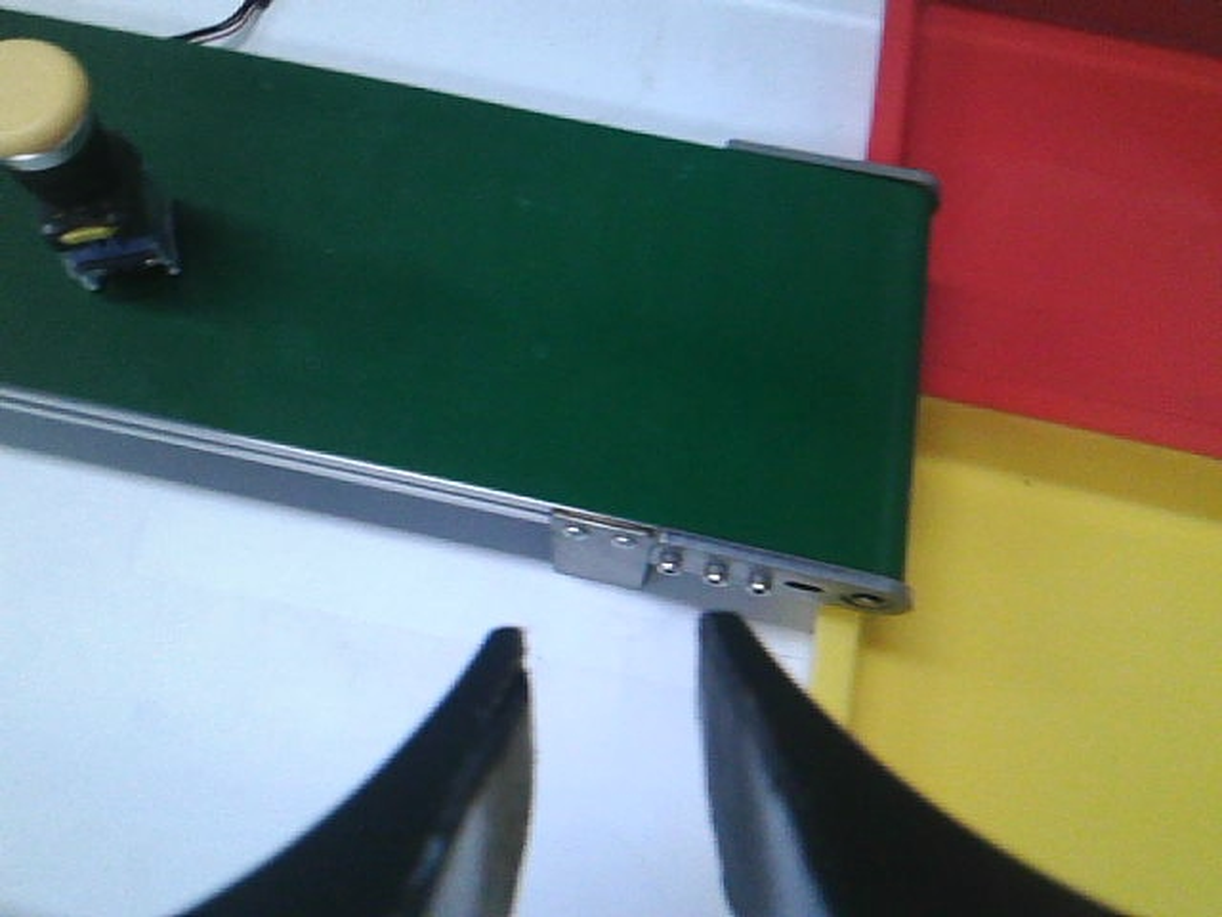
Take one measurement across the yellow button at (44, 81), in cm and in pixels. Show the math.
True size ≈ 3.1 cm
Opposite edges: (44, 42), (44, 151)
Size in the image = 151 - 42 = 109 px
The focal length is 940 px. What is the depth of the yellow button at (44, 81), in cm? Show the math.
Depth = focal length · true size / size in the image = 940 · 3.1 / 109 = 26.7 cm
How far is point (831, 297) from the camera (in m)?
0.32
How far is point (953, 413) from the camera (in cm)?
35.3
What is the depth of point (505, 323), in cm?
31.4
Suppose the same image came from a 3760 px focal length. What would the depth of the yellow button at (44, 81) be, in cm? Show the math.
Depth = focal length · true size / size in the image = 3760 · 3.1 / 109 = 106.9 cm
